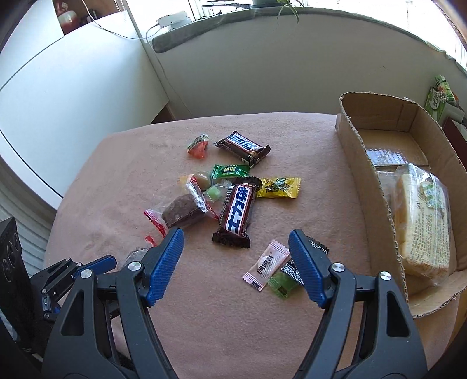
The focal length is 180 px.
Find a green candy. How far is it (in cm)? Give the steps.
Position in the image: (221, 171)
Endpoints: (212, 171), (249, 171)
Size in the image = 249 - 212 = 37 px
Actual size ~ 4.8 cm
Depth = focal length * actual size / size in the image = 180 * 4.8 / 37 = 23.4 cm
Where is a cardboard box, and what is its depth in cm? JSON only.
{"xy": [367, 113], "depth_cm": 19.5}
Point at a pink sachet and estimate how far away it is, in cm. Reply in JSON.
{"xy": [276, 253], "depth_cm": 15.7}
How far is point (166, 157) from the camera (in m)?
0.283
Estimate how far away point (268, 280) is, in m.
0.143
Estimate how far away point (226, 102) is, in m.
0.685
